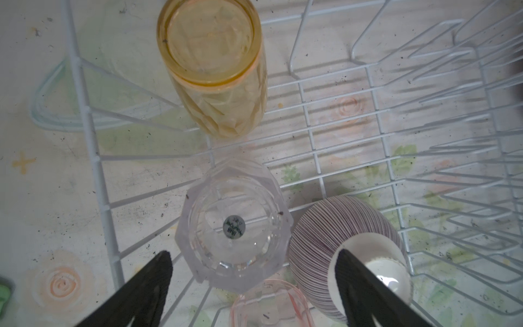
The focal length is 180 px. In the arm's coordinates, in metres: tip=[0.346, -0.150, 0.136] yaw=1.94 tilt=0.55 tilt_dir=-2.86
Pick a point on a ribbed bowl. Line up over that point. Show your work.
Ribbed bowl: at (325, 235)
Spot straight below the gripper: (247, 212)
Error right in the picture ≈ 0.068 m
Error up in the picture ≈ -0.008 m
Picture right, in the arm's axes = (cos(yaw), sin(yaw)) = (cos(1.94), sin(1.94)) = (-0.361, 0.933)
Picture up, in the arm's axes = (-sin(yaw), cos(yaw)) = (-0.933, -0.361)
Move = error right × picture right + error up × picture up = 0.068 × (-0.361, 0.933) + (-0.008) × (-0.933, -0.361) = (-0.017, 0.066) m
New position = tip + move = (0.346, -0.150) + (-0.017, 0.066) = (0.329, -0.084) m
Distance to move = √((-0.017)² + 0.066²) = 0.068 m
Lined up before moving (within 0.02 m)? 0.068 ≥ 0.02, so no
